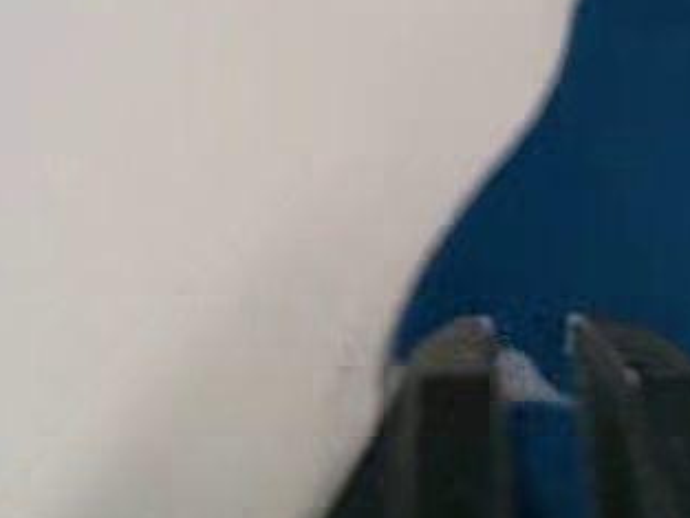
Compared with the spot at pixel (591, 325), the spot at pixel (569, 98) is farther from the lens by four inches.
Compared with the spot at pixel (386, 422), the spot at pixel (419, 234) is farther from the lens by four inches.
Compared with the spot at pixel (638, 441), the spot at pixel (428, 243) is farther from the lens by four inches.
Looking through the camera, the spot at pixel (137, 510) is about five inches away.
